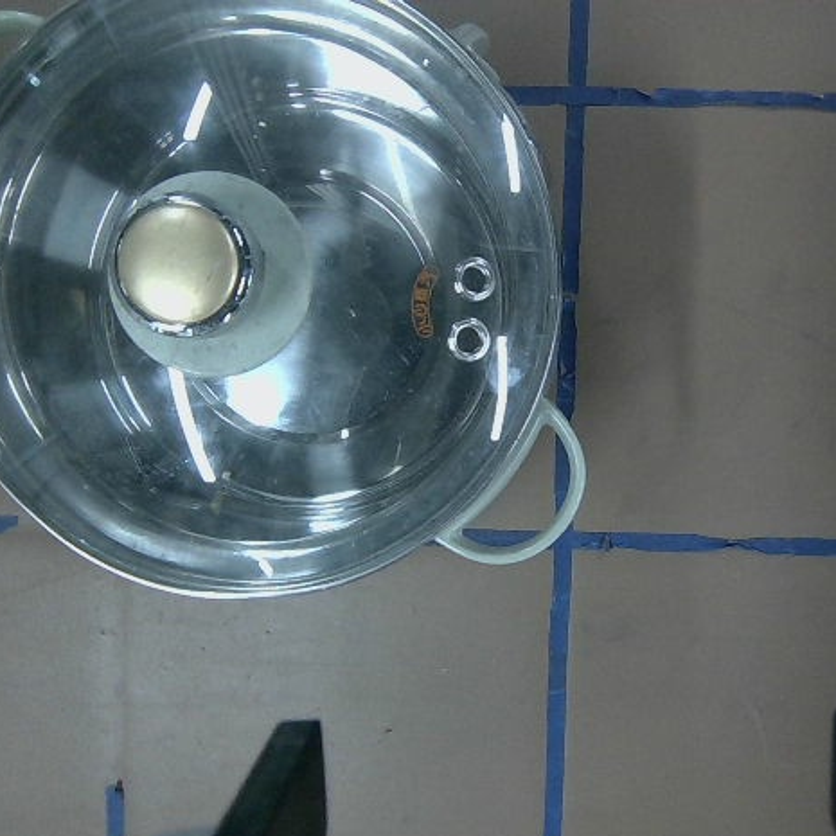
The side offset from the fingertips to the lid located at x=347, y=360 works out to 3.7 inches to the left.
Measured along the approach axis, the fingertips are short of the lid located at x=347, y=360 by 10.4 inches.
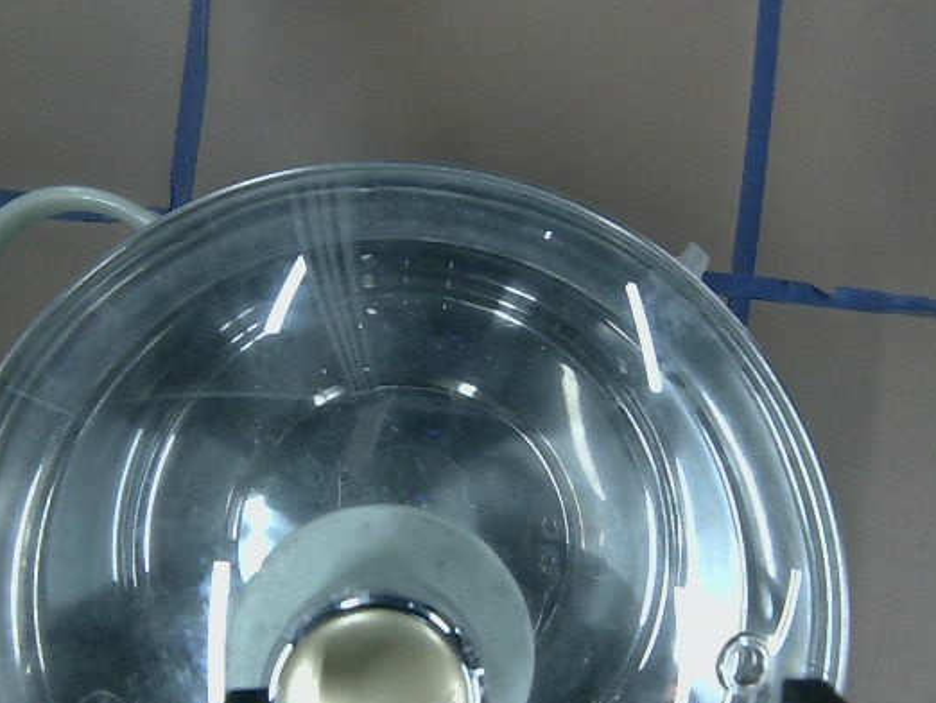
The side offset from the fingertips to the knob located at x=375, y=694 works out to 1.1 inches to the left.
